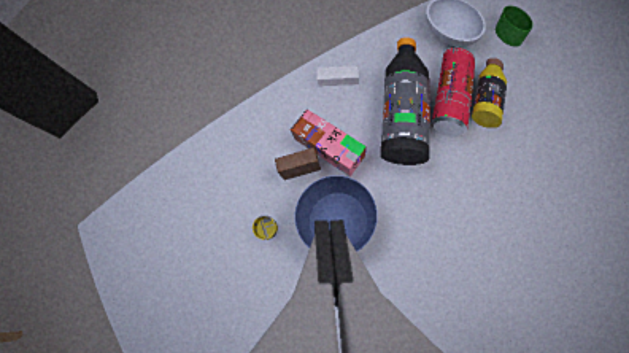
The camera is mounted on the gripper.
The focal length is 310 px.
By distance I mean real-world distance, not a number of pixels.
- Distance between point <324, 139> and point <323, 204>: 9 centimeters
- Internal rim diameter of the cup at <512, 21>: 6 centimeters
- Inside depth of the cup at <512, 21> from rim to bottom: 5 centimeters
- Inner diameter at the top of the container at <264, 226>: 3 centimeters
